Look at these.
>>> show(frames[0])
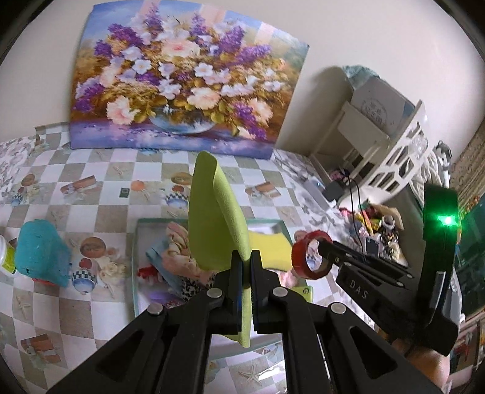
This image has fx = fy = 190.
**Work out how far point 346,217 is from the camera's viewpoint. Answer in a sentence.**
Relative to the camera, point 346,217 sits at a depth of 55.1 centimeters.

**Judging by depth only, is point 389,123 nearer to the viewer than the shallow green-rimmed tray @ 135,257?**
nope

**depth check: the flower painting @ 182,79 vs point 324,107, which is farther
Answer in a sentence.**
In terms of distance to the camera, between the flower painting @ 182,79 and point 324,107 the larger belongs to point 324,107.

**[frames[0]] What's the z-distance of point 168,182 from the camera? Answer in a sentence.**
The distance from the camera to point 168,182 is 38.7 centimeters.

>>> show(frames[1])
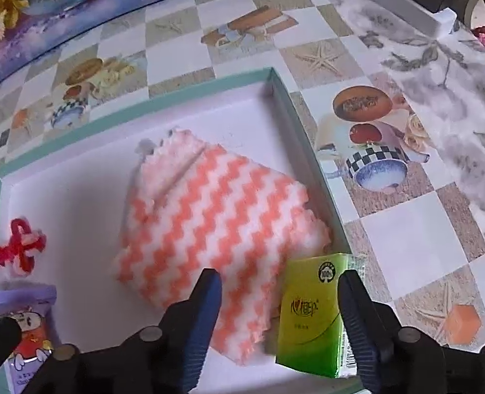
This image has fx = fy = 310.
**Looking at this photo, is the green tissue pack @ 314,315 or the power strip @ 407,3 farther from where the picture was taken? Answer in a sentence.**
Of the two, the green tissue pack @ 314,315 and the power strip @ 407,3, the farther is the power strip.

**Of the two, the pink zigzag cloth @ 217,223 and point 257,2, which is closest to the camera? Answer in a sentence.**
Of the pink zigzag cloth @ 217,223 and point 257,2, nearest the camera position is the pink zigzag cloth @ 217,223.

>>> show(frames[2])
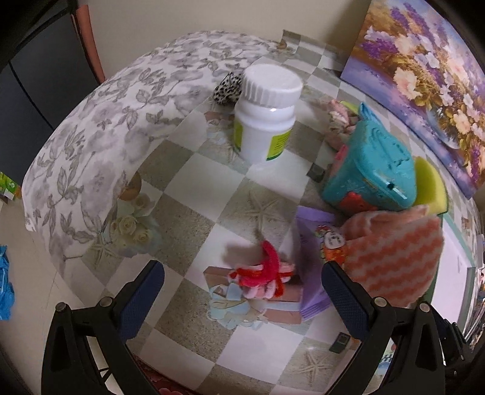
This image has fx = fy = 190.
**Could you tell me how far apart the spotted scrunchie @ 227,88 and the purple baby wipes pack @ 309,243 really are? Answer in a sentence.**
The actual distance between the spotted scrunchie @ 227,88 and the purple baby wipes pack @ 309,243 is close to 22.5 centimeters.

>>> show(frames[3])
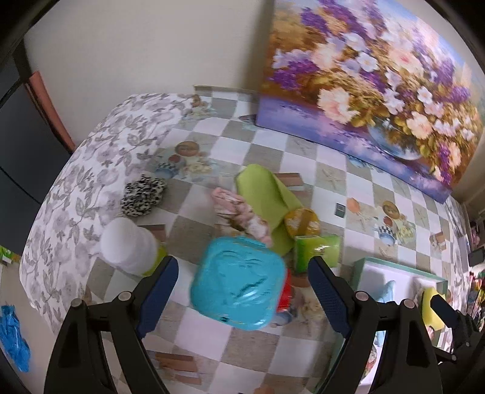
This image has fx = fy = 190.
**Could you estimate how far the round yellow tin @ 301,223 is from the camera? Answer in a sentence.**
The distance between the lens and the round yellow tin @ 301,223 is 25.2 centimeters.

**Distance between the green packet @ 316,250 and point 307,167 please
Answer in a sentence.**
Measured in 3D, the distance from the green packet @ 316,250 to point 307,167 is 16.7 centimeters.

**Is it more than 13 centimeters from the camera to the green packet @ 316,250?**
yep

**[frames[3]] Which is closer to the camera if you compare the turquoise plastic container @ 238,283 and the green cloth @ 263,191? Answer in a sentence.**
Checking the turquoise plastic container @ 238,283 against the green cloth @ 263,191, the one with less depth is the turquoise plastic container.

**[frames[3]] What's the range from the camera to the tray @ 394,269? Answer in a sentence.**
From where the picture was taken, the tray @ 394,269 is about 22.4 centimeters away.

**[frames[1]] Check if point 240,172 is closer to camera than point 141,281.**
nope

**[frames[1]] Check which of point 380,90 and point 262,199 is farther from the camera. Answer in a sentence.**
From the camera's viewpoint, the farther of point 380,90 and point 262,199 is point 380,90.

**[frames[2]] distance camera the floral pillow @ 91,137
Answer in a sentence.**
The image puts the floral pillow @ 91,137 at a depth of 21.3 centimeters.

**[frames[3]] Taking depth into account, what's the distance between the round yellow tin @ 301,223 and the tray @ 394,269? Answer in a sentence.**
Measured point to point, the round yellow tin @ 301,223 and the tray @ 394,269 are 19.6 centimeters apart.

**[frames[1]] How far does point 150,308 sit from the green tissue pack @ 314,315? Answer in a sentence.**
The segment joining the green tissue pack @ 314,315 and point 150,308 has a length of 11.0 centimeters.

